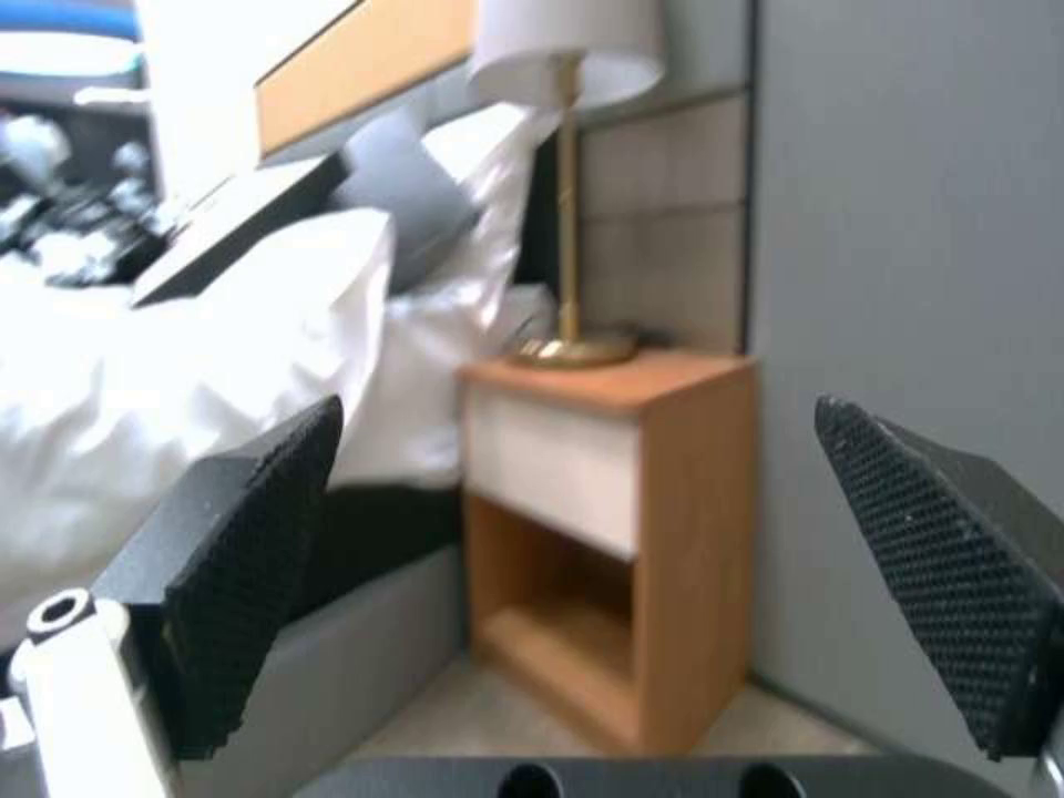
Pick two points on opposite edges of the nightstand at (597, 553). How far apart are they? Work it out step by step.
Actual size ~ 48.9 cm
Endpoints: (467, 556), (750, 551)
Size in the image = sqrt((750 - 467)**2 + (556 - 551)**2) = 283 px
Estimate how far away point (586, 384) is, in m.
0.764
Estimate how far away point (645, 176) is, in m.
0.970
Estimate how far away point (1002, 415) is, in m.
0.650
